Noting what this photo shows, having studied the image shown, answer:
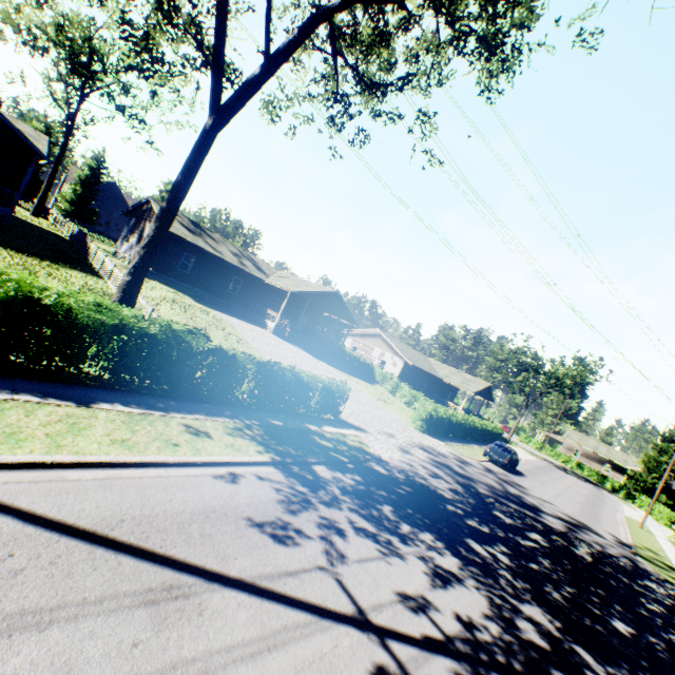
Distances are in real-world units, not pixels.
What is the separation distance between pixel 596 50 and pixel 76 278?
2505cm

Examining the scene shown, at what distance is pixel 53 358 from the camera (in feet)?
26.0

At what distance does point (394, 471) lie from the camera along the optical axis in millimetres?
13227

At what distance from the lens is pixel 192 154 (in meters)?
10.6

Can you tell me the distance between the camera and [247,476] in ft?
26.3

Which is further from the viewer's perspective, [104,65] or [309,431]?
[104,65]

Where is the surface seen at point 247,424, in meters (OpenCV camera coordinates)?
(-2.89, 2.79, 10.80)

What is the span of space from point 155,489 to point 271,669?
11.5ft

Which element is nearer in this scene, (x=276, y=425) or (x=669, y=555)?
(x=276, y=425)

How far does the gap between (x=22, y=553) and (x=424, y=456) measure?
54.7ft

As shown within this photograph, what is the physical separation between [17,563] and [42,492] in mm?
1334

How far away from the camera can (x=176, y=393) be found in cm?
1038

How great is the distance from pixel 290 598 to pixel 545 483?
101 ft

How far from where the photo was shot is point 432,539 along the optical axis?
9188 millimetres

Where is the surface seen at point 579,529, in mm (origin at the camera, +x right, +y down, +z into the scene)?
(12831, 10203, 17891)

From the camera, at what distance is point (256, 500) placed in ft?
23.7

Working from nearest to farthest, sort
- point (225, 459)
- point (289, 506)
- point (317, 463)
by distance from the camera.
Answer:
1. point (289, 506)
2. point (225, 459)
3. point (317, 463)

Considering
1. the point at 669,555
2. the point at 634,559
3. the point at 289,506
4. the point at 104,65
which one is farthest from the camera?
the point at 104,65

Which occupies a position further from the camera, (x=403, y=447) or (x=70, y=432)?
(x=403, y=447)

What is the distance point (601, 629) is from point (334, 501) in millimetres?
7525

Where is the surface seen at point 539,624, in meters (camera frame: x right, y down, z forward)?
(4.52, 6.43, 7.55)

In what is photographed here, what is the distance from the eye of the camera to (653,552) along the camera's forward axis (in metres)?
20.7

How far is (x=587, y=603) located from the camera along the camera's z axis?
969 cm
